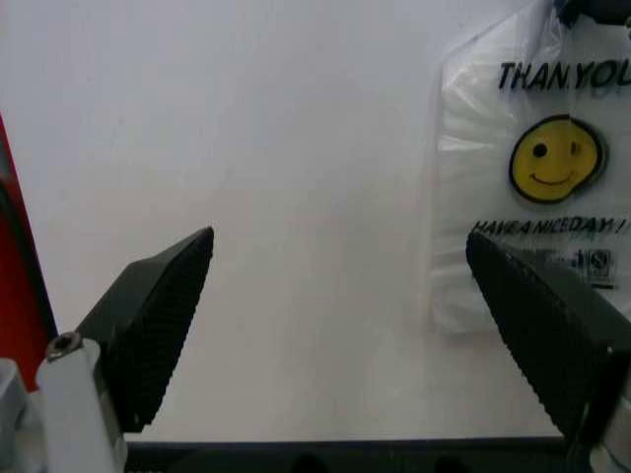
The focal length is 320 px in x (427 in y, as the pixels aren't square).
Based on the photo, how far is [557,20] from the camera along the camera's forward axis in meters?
0.396

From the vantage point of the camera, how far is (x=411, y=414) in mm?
556

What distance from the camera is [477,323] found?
0.481 m

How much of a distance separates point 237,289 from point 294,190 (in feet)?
0.502

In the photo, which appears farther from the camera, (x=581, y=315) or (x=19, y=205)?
(x=19, y=205)

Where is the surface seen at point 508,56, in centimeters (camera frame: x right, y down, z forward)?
(24.3, -17.2, 40.0)

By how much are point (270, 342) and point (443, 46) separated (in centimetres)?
41.8

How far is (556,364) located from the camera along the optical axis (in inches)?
3.22

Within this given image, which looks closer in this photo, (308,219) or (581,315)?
(581,315)

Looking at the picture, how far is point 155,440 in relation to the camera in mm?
589

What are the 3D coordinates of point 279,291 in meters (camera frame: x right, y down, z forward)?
(-0.055, 0.062, 0.512)

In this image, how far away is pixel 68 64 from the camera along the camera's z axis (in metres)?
0.446

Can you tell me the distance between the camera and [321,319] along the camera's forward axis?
52.1cm

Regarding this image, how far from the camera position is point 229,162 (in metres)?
0.469

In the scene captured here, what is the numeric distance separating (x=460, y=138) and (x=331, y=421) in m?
0.403

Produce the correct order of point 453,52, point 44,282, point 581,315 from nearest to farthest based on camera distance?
1. point 581,315
2. point 453,52
3. point 44,282

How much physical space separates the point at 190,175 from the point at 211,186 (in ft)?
0.107

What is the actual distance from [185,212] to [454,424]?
20.52 inches

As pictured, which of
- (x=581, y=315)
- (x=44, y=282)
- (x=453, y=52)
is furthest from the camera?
(x=44, y=282)

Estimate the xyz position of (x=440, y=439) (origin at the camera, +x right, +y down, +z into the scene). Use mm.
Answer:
(221, 263, 562)

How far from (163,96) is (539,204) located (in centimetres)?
53.7

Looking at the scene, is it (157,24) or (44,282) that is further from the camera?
(44,282)

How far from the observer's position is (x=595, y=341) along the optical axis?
0.235 ft
